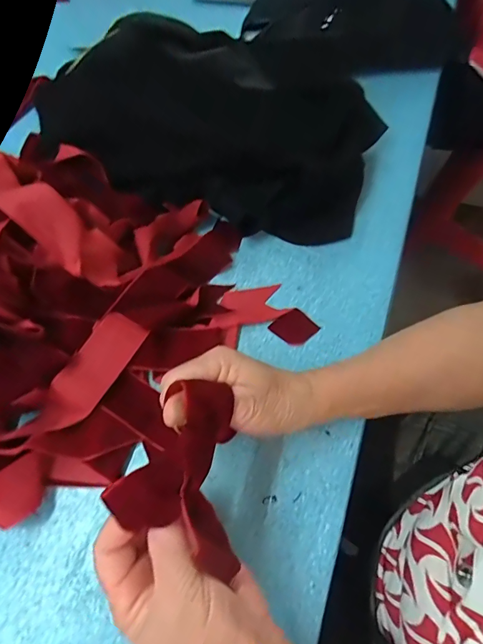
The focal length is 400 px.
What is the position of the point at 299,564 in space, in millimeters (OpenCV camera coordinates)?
(43, 179, 297)

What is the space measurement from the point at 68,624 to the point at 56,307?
23.6 cm

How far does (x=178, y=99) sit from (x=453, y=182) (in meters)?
0.710

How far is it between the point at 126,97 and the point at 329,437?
39.6 cm

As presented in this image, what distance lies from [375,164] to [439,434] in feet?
0.979

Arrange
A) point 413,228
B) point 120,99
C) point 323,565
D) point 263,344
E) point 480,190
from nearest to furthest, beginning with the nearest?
point 323,565, point 263,344, point 120,99, point 413,228, point 480,190

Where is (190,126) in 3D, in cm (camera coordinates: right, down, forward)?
(-5.2, -19.8, 40.6)

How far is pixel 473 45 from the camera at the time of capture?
0.627 metres

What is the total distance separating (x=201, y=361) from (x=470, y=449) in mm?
295

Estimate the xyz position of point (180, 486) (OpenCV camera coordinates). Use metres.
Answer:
(-0.035, 0.095, 0.232)

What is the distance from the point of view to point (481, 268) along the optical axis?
1.099 metres

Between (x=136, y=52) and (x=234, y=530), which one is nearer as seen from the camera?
(x=234, y=530)

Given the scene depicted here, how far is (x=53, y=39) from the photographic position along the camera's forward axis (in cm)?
59.7

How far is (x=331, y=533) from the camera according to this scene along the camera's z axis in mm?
302

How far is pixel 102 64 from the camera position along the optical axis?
413 mm

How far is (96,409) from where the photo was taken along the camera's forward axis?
0.327 metres

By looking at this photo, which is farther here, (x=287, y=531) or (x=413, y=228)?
(x=413, y=228)

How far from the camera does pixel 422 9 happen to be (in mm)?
475

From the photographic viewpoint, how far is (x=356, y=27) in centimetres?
48.9

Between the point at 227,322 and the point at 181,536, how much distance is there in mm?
196

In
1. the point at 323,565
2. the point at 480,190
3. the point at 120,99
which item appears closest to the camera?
the point at 323,565

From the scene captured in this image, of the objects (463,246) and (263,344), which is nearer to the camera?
(263,344)

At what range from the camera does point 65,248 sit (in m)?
0.324
